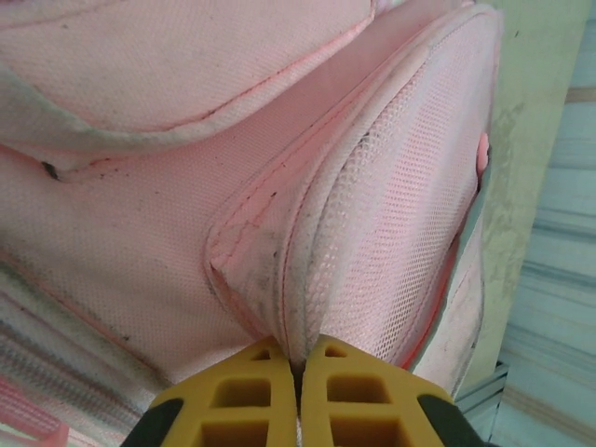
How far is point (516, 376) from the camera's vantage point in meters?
0.626

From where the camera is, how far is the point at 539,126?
0.506 meters

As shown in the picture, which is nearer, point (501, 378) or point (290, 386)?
point (290, 386)

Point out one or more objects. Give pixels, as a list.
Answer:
- student bag (372, 206)

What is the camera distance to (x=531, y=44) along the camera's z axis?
437 millimetres

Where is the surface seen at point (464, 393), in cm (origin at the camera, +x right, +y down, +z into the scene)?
(24.9, 25.3, 52.7)

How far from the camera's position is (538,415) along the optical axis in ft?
1.965

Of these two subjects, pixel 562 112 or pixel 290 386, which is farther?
pixel 562 112

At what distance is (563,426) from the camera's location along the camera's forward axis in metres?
0.574

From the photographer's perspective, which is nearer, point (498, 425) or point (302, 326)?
point (302, 326)

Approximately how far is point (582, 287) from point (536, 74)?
34.1cm

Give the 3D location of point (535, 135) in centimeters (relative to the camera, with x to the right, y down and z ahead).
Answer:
(34.1, -12.1, 50.6)

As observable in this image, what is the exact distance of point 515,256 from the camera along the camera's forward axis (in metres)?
0.551

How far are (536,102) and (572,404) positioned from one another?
0.470 meters

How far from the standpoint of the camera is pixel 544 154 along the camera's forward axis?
21.40 inches

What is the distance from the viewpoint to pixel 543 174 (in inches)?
22.02

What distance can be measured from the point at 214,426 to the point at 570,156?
716 millimetres

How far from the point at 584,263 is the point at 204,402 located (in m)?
0.691
